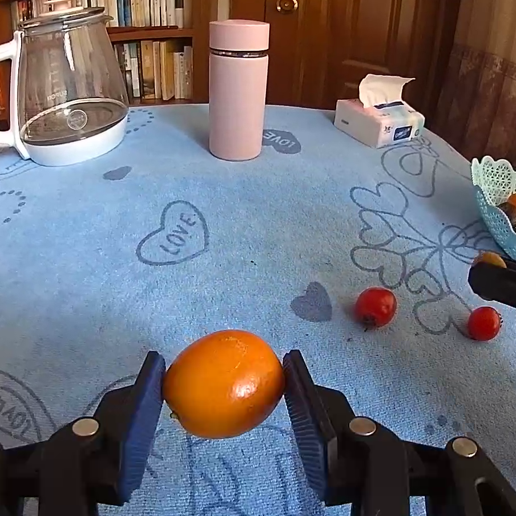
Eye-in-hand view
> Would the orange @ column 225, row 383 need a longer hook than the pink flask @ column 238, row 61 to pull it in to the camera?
no
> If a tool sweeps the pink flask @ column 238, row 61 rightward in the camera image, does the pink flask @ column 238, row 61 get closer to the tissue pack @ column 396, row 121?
yes
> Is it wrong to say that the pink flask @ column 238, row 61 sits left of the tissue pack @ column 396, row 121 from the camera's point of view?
no
